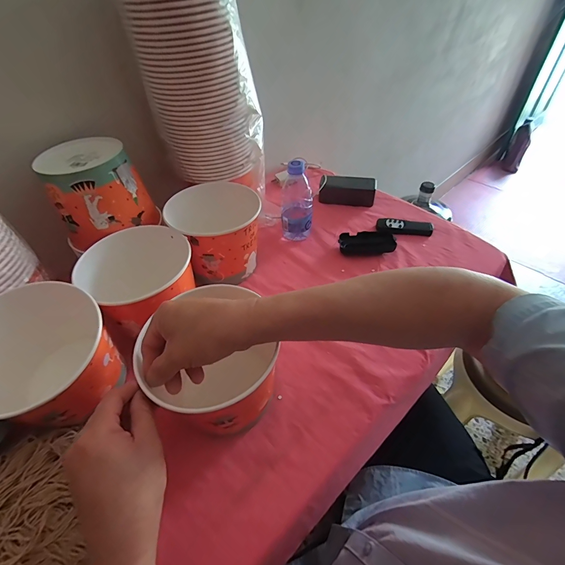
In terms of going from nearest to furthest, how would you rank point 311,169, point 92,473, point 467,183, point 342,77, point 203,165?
point 92,473, point 203,165, point 311,169, point 342,77, point 467,183

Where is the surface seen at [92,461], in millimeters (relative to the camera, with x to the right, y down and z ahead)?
(-154, 145, 257)

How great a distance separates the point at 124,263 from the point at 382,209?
1.803ft

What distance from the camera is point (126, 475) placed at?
0.263 meters

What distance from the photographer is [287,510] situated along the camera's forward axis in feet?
1.188

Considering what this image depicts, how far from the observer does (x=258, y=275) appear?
0.609 m

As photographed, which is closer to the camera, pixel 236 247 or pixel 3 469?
pixel 3 469

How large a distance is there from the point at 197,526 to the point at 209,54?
0.615 m

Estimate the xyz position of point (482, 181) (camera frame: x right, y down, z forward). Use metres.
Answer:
(1.300, -0.656, 2.051)

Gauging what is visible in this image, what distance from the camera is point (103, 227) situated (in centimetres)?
49.4

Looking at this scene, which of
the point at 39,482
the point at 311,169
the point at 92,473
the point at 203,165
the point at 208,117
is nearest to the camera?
the point at 92,473

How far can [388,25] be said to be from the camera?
95.3 cm

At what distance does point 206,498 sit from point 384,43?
4.195 feet

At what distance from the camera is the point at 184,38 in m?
0.444

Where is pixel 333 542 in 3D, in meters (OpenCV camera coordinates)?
(0.076, 0.386, 0.468)

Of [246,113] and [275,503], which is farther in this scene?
[246,113]

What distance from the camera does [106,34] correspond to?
48.3cm

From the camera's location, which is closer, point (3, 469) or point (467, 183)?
point (3, 469)

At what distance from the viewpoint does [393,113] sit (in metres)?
1.326

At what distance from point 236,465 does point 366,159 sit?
1473mm

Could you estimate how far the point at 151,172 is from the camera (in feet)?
1.985

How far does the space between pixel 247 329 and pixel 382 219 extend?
0.492 metres

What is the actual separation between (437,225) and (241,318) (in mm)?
552
